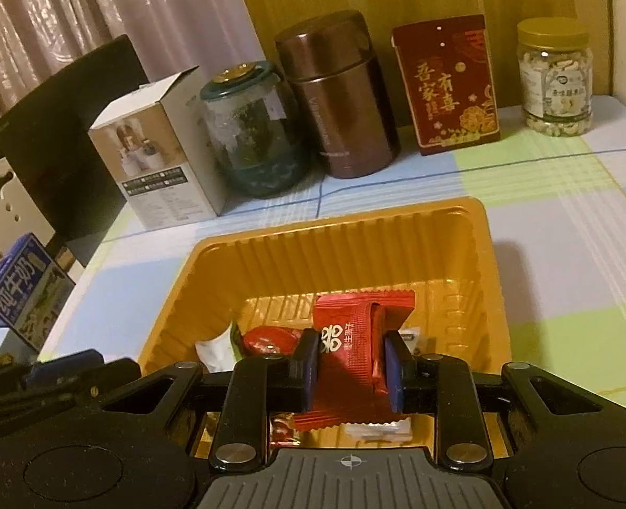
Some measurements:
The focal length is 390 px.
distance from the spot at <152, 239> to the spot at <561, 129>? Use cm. Estimated: 57.6 cm.
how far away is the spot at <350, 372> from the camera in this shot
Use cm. Close to 13.0 cm.
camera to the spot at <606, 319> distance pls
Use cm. 23.8 cm or so.
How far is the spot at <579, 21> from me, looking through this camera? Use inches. Depth: 15.0 in.
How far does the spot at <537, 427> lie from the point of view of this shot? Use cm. I'd say 5.8 cm.
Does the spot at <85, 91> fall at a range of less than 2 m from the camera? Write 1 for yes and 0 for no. 1
